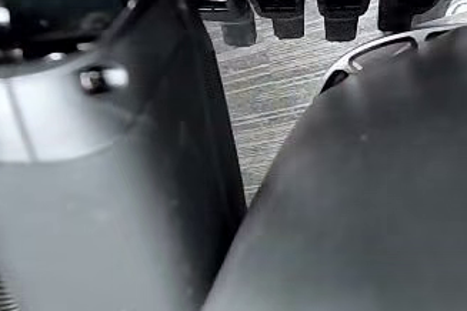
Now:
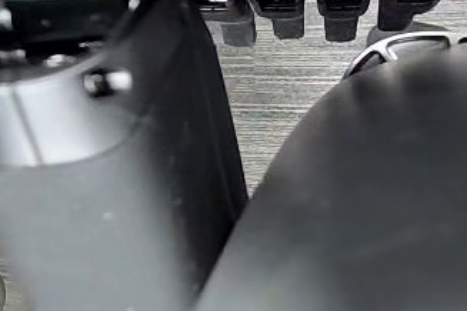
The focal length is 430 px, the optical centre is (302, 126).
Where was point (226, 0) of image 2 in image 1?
on the gripper
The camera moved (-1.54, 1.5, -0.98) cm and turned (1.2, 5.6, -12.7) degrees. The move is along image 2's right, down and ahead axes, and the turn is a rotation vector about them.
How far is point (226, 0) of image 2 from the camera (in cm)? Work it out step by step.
Same point in image 1: it moves with the camera, so can't triangulate
Depth: about 10.5 cm
